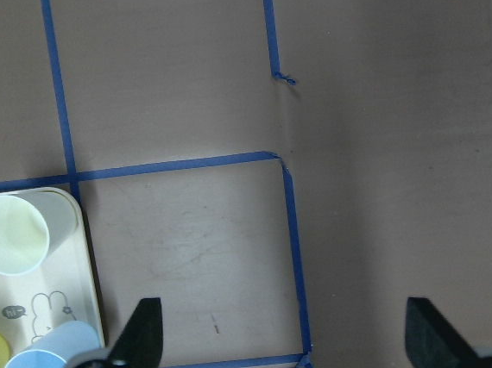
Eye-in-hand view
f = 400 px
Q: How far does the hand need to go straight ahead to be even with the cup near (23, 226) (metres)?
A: About 0.290 metres
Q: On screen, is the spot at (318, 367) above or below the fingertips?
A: Below
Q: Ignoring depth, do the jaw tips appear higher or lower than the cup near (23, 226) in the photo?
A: Lower
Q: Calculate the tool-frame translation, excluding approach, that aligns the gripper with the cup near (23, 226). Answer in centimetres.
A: Left: 28.1 centimetres and down: 4.8 centimetres
